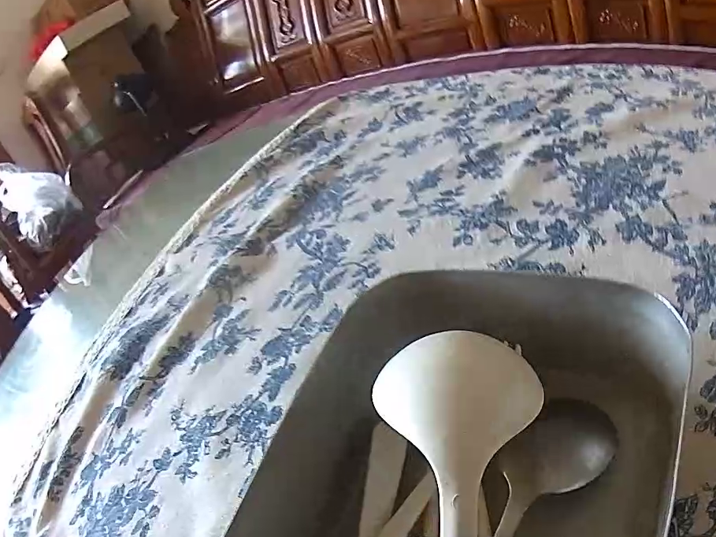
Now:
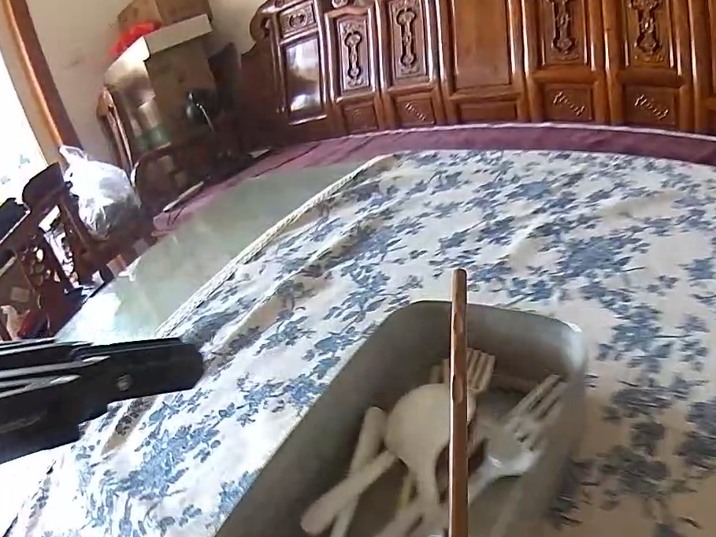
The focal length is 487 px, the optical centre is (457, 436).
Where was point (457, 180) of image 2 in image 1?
[418, 112]
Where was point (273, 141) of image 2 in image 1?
[211, 114]
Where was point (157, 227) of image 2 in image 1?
[100, 226]
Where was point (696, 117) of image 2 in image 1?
[670, 28]
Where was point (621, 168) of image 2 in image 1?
[615, 77]
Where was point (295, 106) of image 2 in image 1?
[229, 74]
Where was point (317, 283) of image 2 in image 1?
[258, 263]
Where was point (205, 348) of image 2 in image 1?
[133, 371]
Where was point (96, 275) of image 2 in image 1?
[43, 292]
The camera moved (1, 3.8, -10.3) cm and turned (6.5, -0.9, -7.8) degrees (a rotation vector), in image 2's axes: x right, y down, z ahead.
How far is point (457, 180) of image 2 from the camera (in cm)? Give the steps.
Same point in image 1: (418, 112)
Lens distortion: too large to triangulate
Depth ≈ 55.8 cm
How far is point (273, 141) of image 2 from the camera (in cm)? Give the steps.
Same point in image 1: (211, 114)
Lens distortion: too large to triangulate
Depth ≈ 155.9 cm
